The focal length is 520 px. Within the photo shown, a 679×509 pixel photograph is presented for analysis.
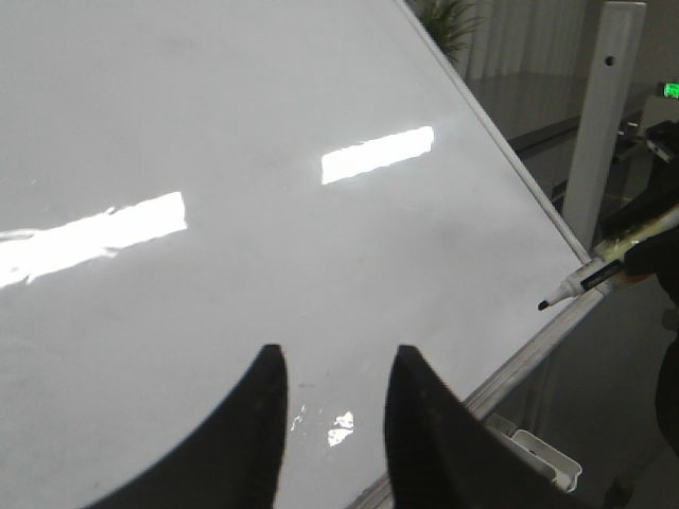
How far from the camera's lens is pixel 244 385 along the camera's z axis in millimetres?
92

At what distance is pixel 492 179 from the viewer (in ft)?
1.821

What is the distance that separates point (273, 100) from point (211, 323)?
0.638ft

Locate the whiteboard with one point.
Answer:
(266, 244)

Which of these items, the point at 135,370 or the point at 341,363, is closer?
the point at 135,370

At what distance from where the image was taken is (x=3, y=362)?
23.6 cm

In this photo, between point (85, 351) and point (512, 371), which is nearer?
point (85, 351)

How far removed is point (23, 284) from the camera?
25.5 centimetres

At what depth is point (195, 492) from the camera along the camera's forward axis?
0.062 m

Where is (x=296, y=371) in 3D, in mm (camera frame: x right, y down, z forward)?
(-26, 83, 315)

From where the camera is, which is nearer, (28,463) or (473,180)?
(28,463)

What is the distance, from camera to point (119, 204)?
30.1 cm

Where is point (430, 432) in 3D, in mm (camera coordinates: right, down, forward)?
(14, 30, 79)

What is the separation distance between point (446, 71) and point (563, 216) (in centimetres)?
21.9

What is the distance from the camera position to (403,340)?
0.376 m

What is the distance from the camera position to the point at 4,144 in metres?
0.279

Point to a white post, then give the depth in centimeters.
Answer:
(594, 118), 56.0 centimeters

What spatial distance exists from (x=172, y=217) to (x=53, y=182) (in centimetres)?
6.5

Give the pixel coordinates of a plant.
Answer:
(451, 21)

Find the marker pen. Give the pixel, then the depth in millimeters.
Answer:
[594, 278], 329 millimeters

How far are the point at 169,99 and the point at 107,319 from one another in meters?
0.159
